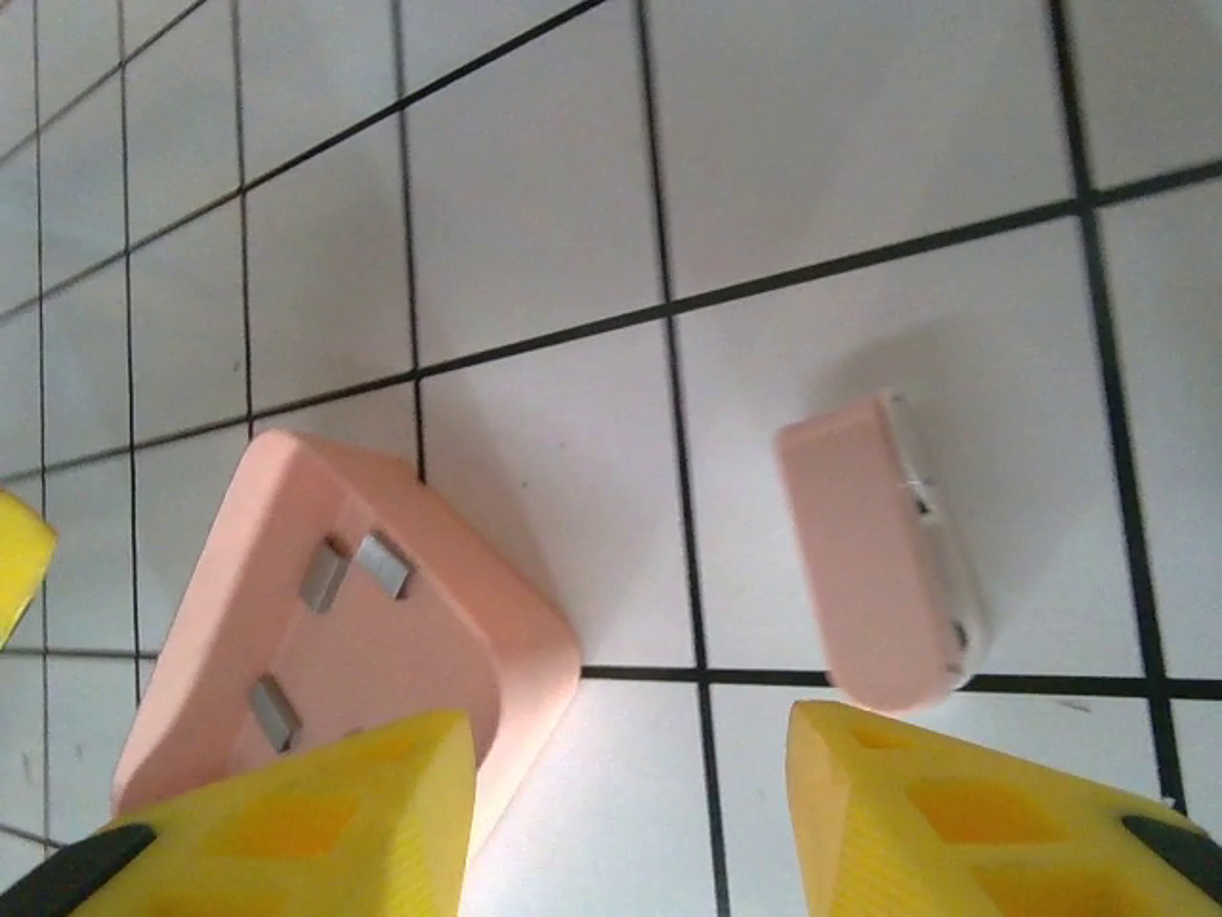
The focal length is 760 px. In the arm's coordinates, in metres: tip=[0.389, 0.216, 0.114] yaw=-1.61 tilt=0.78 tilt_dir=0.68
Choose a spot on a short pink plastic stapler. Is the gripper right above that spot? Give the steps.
Short pink plastic stapler: pixel (869, 553)
Where the gripper would land: (805, 667)
Gap right in the picture ~ 0.012 m
Gap up in the picture ~ 0.022 m
Picture right, in the arm's axes = (cos(yaw), sin(yaw)) = (cos(-1.61), sin(-1.61)) = (-0.039, -0.999)
Picture up, in the arm's axes = (-sin(yaw), cos(yaw)) = (0.999, -0.039)
Move = gap right * picture right + gap up * picture up = 0.012 * (-0.039, -0.999) + 0.022 * (0.999, -0.039) = (0.022, -0.013) m
Goal = tip + move = (0.389, 0.216) + (0.022, -0.013) = (0.411, 0.203) m
Distance to move = sqrt(0.022**2 + (-0.013)**2) = 0.026 m
Lined up (within 0.02 m)? 0.026 >= 0.02, so no
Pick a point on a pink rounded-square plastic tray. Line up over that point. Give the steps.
Pink rounded-square plastic tray: pixel (524, 669)
Where the gripper would land: (805, 667)
Gap right in the picture ~ -0.075 m
Gap up in the picture ~ -0.006 m
Picture right, in the arm's axes = (cos(yaw), sin(yaw)) = (cos(-1.61), sin(-1.61)) = (-0.039, -0.999)
Picture up, in the arm's axes = (-sin(yaw), cos(yaw)) = (0.999, -0.039)
Move = gap right * picture right + gap up * picture up = -0.075 * (-0.039, -0.999) + (-0.006) * (0.999, -0.039) = (-0.003, 0.075) m
Goal = tip + move = (0.389, 0.216) + (-0.003, 0.075) = (0.386, 0.291) m
Distance to move = sqrt((-0.003)**2 + 0.075**2) = 0.075 m
Already lined up (within 0.02 m)? 0.075 >= 0.02, so no
